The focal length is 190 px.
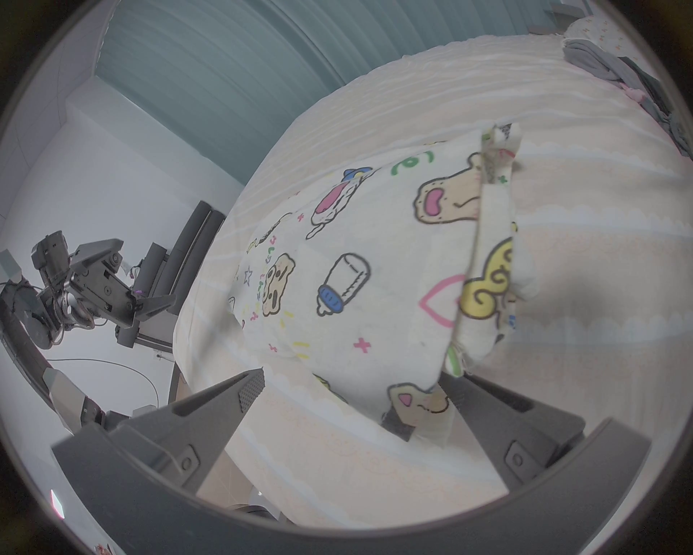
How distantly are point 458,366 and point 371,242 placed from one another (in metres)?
0.064

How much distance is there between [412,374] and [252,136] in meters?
2.091

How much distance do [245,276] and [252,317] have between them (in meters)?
0.061

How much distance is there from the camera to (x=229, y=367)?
0.695 ft

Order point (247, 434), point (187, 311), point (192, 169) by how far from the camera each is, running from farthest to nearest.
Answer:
point (192, 169) > point (187, 311) > point (247, 434)

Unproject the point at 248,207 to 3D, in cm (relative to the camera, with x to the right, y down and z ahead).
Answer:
(-29.4, -21.2, 49.9)

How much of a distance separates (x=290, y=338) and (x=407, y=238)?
0.287ft

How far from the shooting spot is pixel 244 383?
0.240ft

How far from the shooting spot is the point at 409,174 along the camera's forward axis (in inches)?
3.25

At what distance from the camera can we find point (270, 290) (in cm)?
13.7

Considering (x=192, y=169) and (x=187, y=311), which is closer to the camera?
(x=187, y=311)

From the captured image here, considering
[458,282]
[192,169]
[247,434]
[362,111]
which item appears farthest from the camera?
[192,169]

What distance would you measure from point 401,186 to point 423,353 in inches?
2.98

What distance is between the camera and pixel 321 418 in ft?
0.385

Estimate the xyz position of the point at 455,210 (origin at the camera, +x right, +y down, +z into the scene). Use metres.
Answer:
(0.043, -0.027, 0.065)

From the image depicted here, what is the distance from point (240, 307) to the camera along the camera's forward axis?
0.188 metres

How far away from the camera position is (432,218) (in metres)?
0.070

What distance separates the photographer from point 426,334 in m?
0.064

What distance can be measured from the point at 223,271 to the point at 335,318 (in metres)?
0.395

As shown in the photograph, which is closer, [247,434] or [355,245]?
[355,245]

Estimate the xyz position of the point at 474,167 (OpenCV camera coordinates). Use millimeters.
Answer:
(54, -47, 62)

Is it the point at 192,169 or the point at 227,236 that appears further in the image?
the point at 192,169

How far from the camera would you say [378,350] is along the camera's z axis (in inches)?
2.93
